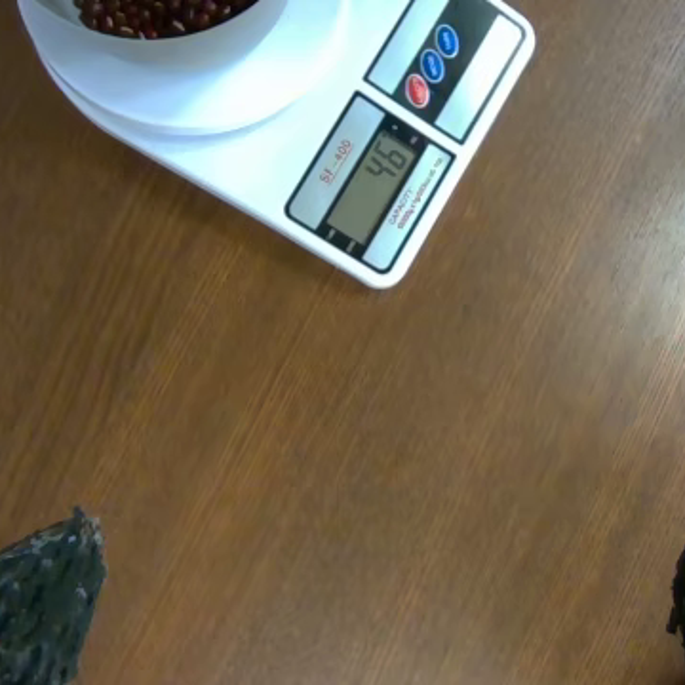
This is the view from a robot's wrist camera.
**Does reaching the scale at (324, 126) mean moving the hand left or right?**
Left.

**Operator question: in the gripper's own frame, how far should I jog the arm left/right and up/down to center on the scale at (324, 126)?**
Left: 3.4 cm and up: 3.7 cm.

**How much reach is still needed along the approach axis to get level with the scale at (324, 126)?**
22.6 cm.

